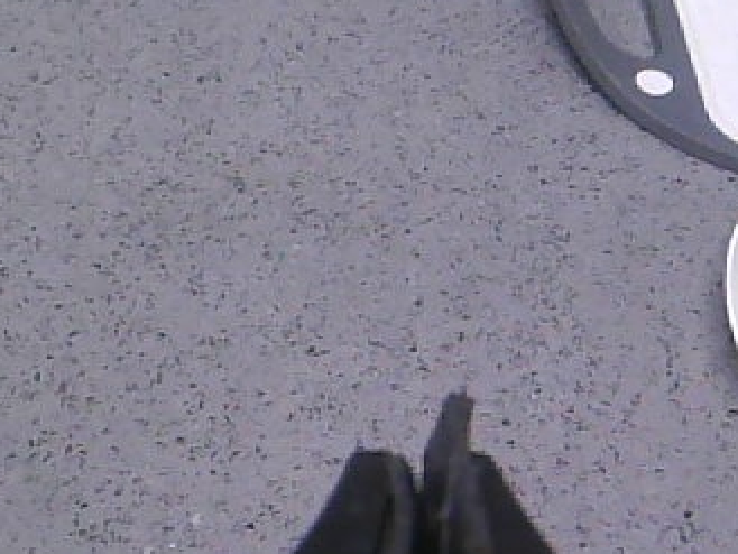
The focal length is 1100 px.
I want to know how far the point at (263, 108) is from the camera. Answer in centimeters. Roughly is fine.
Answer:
Depth: 44cm.
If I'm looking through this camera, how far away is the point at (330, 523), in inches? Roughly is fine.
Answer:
It's about 4in away.
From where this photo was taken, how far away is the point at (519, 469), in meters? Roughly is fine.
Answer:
It's 0.33m away.
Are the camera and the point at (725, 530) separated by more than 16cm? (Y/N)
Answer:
Y
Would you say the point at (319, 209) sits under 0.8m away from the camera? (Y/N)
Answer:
Y
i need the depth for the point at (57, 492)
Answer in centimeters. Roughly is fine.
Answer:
Maybe 33cm.
